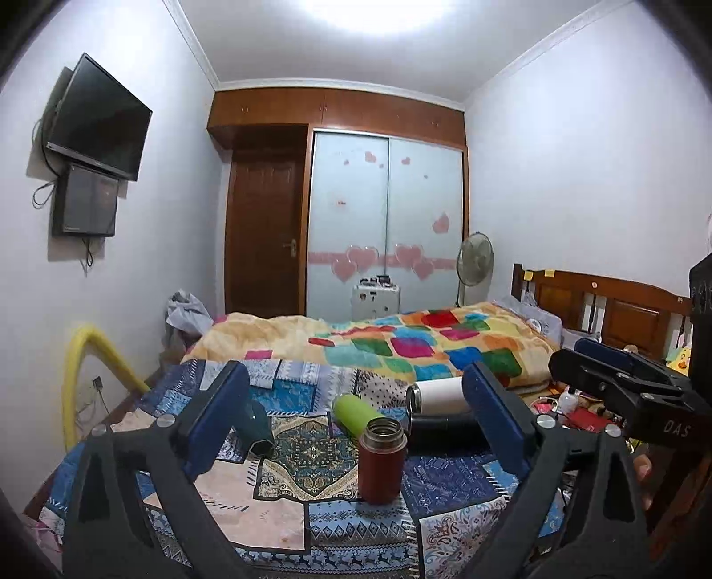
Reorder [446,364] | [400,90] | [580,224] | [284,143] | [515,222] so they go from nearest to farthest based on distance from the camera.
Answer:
[446,364] < [580,224] < [515,222] < [400,90] < [284,143]

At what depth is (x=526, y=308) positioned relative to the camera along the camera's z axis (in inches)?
53.62

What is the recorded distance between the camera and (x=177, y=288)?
182.0cm

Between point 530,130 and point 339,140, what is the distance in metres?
1.630

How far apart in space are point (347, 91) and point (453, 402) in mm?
2680

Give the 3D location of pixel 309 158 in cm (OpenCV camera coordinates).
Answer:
(-41.0, -113.0, 219.5)

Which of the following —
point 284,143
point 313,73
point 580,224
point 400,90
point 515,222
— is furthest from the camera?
point 284,143

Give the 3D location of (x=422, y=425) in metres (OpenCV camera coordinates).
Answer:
(0.110, 0.231, 0.409)

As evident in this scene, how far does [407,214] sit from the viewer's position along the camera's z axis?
94.68 inches

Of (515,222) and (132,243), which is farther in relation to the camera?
(515,222)

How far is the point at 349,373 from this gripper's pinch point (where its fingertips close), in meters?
0.682

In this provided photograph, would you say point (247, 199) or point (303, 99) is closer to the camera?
point (303, 99)

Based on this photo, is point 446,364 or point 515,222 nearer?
point 446,364

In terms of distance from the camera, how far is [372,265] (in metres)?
2.424

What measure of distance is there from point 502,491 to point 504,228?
2.041 meters

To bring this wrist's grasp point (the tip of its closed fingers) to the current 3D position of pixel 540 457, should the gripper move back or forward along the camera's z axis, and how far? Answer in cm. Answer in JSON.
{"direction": "back", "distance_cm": 7.7}

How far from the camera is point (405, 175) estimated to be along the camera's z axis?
92.70 inches

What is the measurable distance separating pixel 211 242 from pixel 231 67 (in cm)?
179.5

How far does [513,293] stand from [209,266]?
279.4 cm

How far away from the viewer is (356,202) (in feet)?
7.680

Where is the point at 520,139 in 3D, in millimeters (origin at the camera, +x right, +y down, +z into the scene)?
(1227, -1106, 1555)

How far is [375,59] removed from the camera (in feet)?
5.547

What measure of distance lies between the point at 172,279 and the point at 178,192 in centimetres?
68.0

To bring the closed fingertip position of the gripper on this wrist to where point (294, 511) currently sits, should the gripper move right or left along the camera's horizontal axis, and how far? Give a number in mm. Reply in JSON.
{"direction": "left", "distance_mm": 79}

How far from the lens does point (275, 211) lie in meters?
2.792

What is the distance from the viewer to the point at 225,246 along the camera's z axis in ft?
9.046

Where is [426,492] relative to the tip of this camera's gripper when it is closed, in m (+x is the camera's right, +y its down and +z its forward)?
(0.101, 0.259, 0.171)
